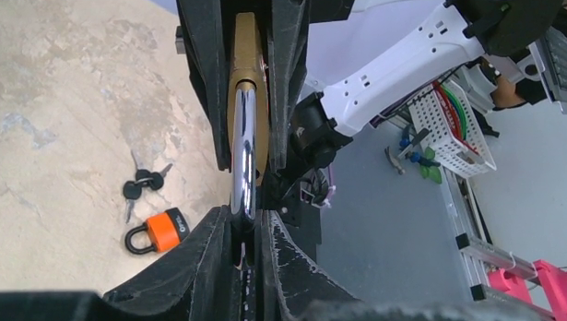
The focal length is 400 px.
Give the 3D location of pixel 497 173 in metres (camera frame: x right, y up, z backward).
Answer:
(1.433, -0.088, -2.731)

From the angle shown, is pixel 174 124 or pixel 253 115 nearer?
pixel 253 115

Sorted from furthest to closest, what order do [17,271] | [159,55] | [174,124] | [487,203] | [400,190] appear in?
1. [487,203]
2. [400,190]
3. [159,55]
4. [174,124]
5. [17,271]

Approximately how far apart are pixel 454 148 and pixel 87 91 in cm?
79.5

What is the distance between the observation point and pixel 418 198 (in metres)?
0.867

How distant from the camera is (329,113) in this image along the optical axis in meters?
0.537

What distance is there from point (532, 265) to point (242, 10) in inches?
40.77

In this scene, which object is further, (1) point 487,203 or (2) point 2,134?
(1) point 487,203

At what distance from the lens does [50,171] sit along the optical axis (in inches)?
16.82

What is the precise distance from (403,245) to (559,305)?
0.452 metres

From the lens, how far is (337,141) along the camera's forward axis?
557 mm

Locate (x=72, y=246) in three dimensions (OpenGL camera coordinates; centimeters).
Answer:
(-21.9, -8.9, -40.2)

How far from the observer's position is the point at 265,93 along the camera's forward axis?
0.168 meters

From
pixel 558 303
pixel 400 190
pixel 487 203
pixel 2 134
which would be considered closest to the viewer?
pixel 2 134

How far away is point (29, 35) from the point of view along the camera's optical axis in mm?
497

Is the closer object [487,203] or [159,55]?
[159,55]

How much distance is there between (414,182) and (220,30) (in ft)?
2.578

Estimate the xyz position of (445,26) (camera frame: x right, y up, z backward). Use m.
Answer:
(0.184, 0.153, -0.454)

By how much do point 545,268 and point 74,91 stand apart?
105.3cm

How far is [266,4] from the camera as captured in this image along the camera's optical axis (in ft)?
0.649

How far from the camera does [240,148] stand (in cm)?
13.9

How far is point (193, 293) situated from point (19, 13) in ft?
1.937

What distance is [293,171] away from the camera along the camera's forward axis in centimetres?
62.2
